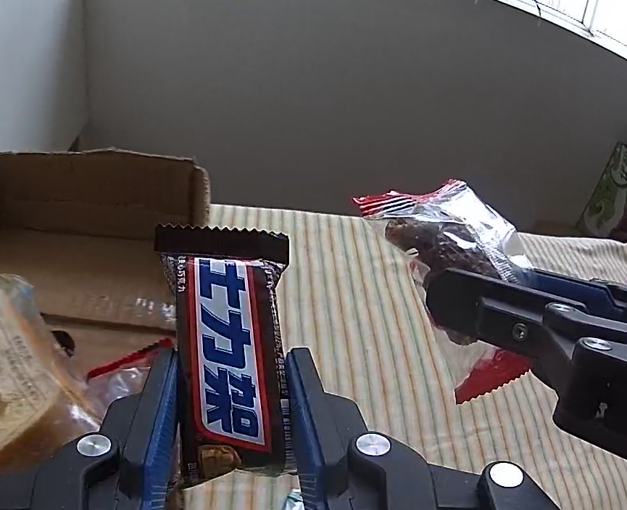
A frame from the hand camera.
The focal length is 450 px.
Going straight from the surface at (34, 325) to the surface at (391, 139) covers 707 millimeters.
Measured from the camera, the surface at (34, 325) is 164 millimeters away.
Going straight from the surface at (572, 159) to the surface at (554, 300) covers 926 millimeters.
